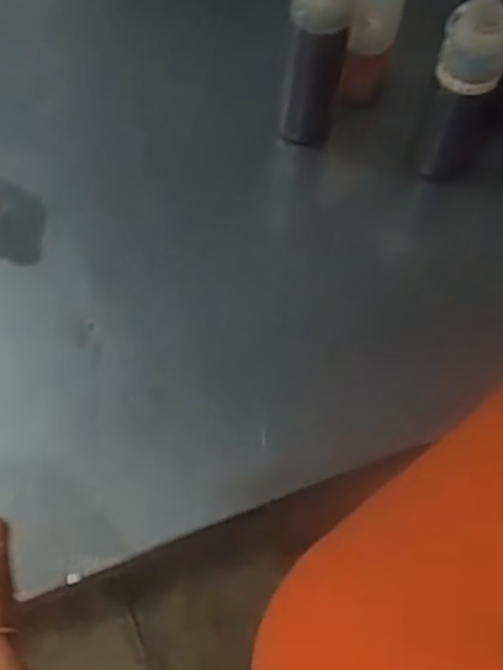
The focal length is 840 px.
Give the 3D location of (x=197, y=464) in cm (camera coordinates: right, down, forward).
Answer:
(-4.2, 10.2, 65.1)

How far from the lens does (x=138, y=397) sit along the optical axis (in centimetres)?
67.6

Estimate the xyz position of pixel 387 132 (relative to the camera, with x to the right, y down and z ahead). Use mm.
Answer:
(121, -182, 786)

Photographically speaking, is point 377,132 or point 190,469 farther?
point 377,132

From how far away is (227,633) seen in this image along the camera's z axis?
1375 millimetres

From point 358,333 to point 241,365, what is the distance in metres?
0.105

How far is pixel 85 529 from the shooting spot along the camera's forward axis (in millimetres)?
597

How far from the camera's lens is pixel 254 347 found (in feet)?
2.354

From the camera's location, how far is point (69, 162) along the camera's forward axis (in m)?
0.796

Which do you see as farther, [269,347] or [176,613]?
[176,613]

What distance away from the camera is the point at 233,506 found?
632mm

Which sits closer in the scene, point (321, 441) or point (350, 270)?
point (321, 441)

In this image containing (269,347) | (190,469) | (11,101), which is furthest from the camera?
(11,101)

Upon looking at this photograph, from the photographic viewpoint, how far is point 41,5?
88.9 centimetres

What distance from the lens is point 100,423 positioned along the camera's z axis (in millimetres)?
657

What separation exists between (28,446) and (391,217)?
375 mm

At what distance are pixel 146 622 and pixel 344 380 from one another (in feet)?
2.658

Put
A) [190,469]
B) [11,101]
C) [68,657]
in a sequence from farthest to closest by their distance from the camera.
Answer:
[68,657] → [11,101] → [190,469]

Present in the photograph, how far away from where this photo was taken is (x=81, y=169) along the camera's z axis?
0.797 metres

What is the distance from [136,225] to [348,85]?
24.2 centimetres

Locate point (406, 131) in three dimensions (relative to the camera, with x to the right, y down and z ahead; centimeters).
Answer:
(13.7, -18.2, 78.4)

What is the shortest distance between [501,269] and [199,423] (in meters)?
0.297

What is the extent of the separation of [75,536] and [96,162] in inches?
14.90
